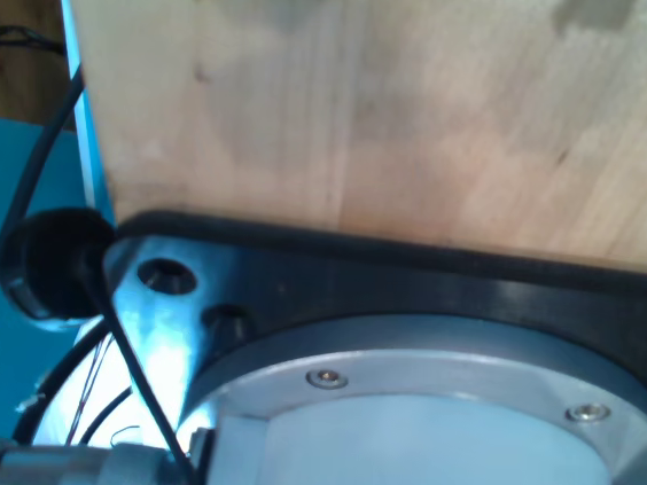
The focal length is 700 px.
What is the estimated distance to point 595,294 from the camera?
132 mm

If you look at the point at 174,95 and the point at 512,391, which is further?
the point at 512,391

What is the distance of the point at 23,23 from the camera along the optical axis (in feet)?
3.42

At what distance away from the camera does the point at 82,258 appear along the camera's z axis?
147 mm

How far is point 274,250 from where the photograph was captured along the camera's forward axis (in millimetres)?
132

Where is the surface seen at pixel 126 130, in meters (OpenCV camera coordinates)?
(-0.033, -0.019, 0.120)

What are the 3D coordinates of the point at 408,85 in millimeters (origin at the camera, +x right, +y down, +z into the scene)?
(13, -24, 108)

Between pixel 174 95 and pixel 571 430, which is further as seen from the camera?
pixel 571 430

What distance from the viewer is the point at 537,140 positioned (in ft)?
0.37

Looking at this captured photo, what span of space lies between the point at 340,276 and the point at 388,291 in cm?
1.0

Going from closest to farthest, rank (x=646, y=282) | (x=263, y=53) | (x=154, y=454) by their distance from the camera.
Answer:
(x=263, y=53) → (x=646, y=282) → (x=154, y=454)

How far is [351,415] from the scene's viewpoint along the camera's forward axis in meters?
0.14

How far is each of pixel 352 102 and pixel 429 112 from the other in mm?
12

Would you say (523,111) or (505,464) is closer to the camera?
(523,111)

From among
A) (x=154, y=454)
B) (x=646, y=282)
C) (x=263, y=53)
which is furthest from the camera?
(x=154, y=454)

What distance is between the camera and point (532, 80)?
0.10 meters

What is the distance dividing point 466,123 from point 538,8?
2.1 centimetres

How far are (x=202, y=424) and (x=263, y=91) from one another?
0.08 m

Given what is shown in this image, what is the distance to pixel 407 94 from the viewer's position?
0.11 m

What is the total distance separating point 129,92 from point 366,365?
0.219 ft

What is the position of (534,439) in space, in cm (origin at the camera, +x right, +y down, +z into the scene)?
(4.2, 3.9, 13.8)

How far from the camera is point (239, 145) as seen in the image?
0.12 meters

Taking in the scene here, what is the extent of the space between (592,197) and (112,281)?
94mm
